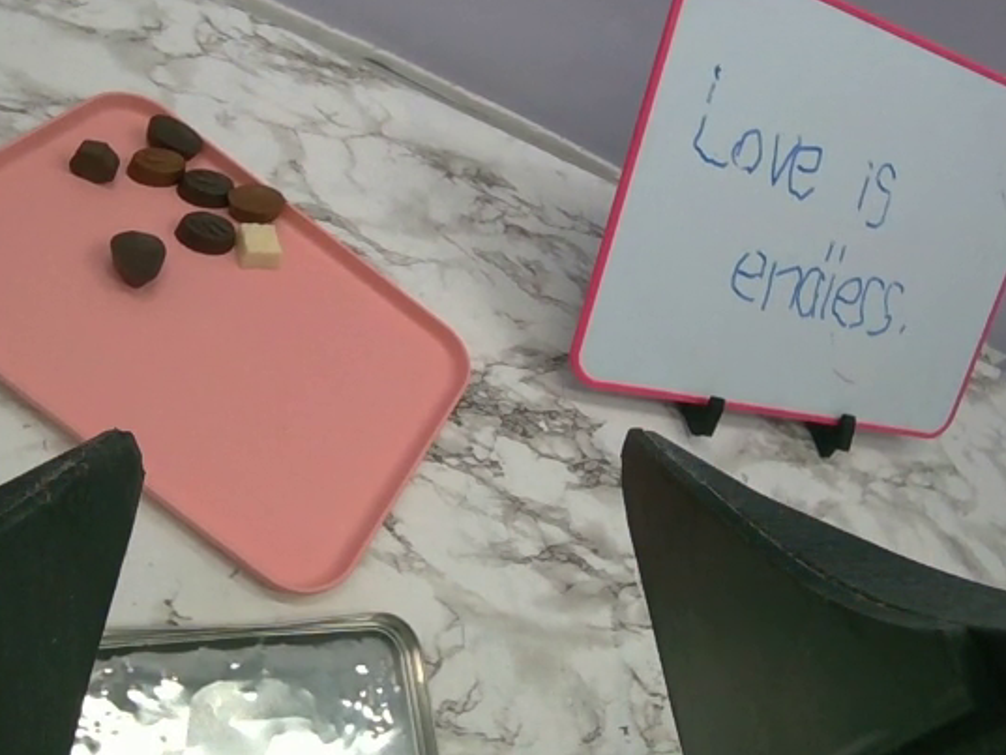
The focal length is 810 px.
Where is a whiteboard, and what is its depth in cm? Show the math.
Pixel: (843, 158)
Edges: (765, 411), (883, 22)
Size in pixels = sqrt((883 - 765)^2 + (411 - 22)^2) = 407 px
Real size ≈ 29.6 cm
Distance = focal length * real size / size in pixels = 810 * 29.6 / 407 = 58.9 cm
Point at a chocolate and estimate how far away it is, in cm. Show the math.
Pixel: (203, 233)
Edges: (175, 233), (235, 233)
Size in pixels = 235 - 175 = 60 px
Real size ≈ 3.6 cm
Distance = focal length * real size / size in pixels = 810 * 3.6 / 60 = 48.6 cm
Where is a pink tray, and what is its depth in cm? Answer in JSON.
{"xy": [280, 377], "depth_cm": 48.2}
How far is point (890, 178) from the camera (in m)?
0.620
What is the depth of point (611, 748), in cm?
45.1
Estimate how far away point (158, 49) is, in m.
0.594
